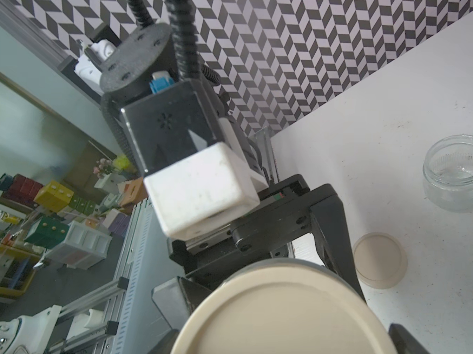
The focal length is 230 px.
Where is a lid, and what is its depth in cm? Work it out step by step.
Position in the image: (282, 341)
Endpoints: (179, 333), (387, 333)
Size in pixels = 387 - 179 = 208 px
Real size ≈ 6.6 cm
Depth = focal length * real size / size in pixels = 230 * 6.6 / 208 = 7.3 cm
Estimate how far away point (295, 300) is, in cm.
7.7
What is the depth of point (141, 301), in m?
0.57
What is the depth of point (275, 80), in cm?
59.7
